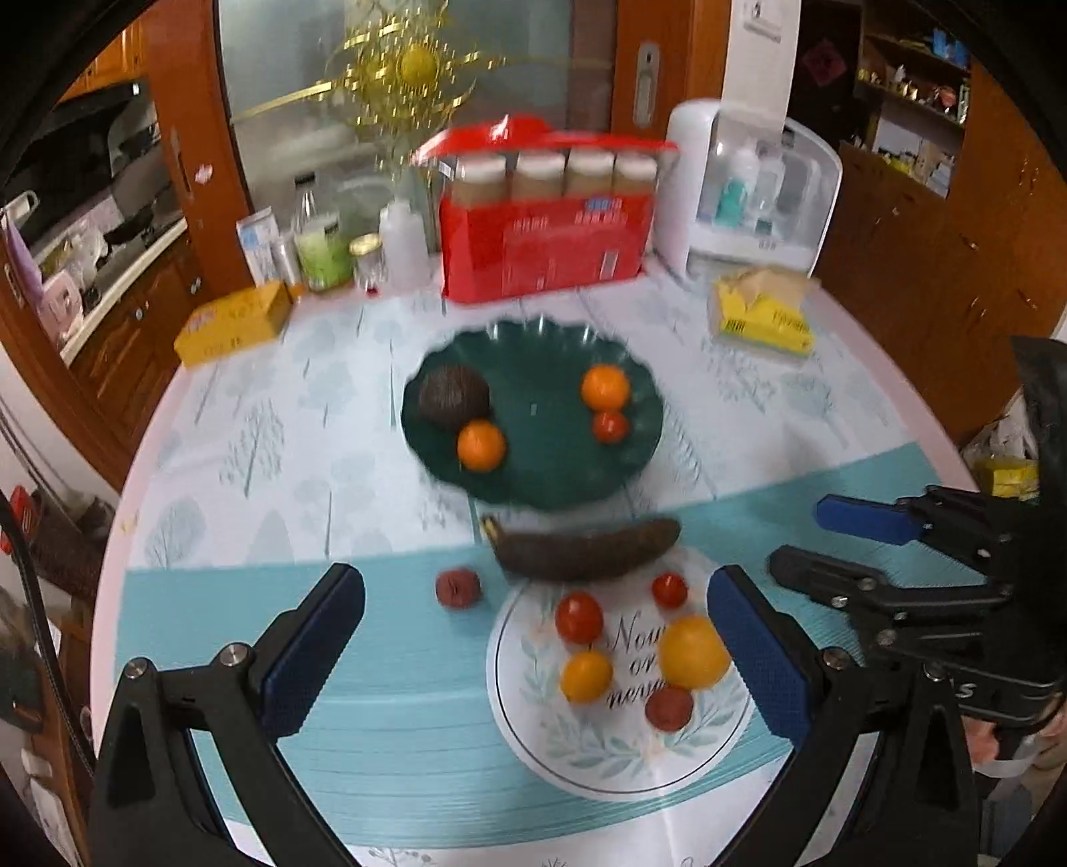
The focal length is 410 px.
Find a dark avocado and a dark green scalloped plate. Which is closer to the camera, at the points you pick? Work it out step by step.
Dark avocado: pixel (453, 395), depth ≈ 32.8 cm
Dark green scalloped plate: pixel (535, 362), depth ≈ 42.8 cm
Compare the depths: 32.8 < 42.8
Answer: dark avocado
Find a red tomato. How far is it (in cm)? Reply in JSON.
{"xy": [579, 615], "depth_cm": 25.1}
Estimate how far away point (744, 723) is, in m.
0.218
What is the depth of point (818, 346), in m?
0.483
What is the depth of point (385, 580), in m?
0.289
